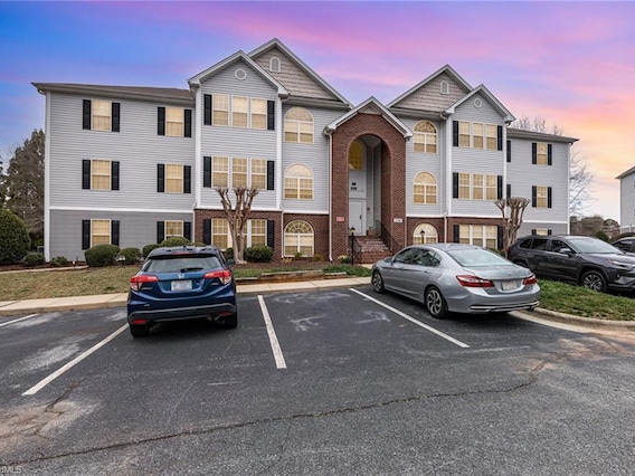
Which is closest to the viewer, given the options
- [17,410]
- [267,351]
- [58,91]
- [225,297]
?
[17,410]

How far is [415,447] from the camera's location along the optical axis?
2708 millimetres

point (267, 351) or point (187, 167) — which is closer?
point (267, 351)

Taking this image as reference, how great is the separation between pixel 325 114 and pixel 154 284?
16137 mm

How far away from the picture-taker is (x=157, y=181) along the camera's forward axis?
61.4ft

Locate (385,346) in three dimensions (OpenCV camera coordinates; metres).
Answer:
(1.06, 1.70, 5.26)

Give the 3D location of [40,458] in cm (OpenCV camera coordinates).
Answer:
(-221, 176, 281)

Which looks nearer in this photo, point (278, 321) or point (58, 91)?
point (278, 321)

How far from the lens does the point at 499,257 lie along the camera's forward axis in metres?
7.30

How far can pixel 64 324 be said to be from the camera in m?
7.58

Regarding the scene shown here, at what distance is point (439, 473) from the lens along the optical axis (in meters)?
2.39

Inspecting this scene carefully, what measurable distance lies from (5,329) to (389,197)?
16.9 meters

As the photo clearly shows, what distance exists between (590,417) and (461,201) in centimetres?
1946

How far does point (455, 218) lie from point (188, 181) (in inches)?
628

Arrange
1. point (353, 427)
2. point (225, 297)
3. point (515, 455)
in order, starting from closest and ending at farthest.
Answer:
point (515, 455) < point (353, 427) < point (225, 297)

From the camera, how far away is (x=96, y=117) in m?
18.1

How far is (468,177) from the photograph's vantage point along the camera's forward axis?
21031 mm

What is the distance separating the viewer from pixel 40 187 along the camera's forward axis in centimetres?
3652

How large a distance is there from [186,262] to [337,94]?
55.7ft

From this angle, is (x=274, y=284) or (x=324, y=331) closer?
(x=324, y=331)

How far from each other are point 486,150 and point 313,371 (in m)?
21.5

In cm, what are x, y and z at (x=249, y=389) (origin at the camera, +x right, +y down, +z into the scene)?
(-77, 174, 393)

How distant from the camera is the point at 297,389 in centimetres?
387
